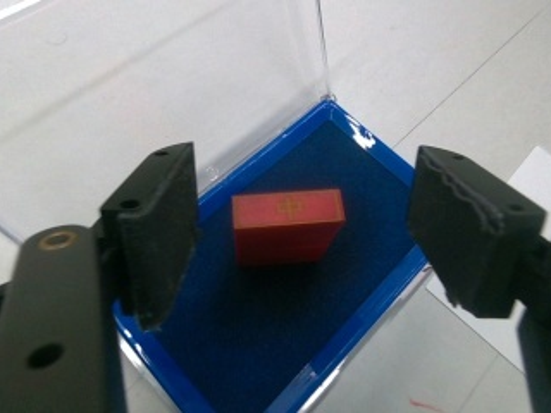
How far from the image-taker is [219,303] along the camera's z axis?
138 mm

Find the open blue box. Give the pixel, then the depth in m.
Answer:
(338,339), 0.134 m

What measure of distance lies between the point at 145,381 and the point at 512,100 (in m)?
0.228

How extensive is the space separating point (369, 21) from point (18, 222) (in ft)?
0.707

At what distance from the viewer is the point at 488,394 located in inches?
5.59

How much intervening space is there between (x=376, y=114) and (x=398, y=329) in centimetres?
10.8

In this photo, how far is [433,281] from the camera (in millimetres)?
159

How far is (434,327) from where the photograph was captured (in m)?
0.151

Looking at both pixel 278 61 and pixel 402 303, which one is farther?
pixel 278 61

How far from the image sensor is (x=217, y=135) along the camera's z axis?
0.184m

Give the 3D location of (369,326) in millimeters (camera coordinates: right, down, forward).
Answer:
(34, 44, 136)

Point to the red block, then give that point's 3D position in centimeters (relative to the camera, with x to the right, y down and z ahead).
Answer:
[288,226], at (0.3, 0.5, 9.9)

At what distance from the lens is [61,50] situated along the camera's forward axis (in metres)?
0.200

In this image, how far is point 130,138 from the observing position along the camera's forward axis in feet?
0.592

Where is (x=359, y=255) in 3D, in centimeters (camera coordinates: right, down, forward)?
(3.3, 2.0, 14.8)

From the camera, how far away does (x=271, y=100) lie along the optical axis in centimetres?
19.5
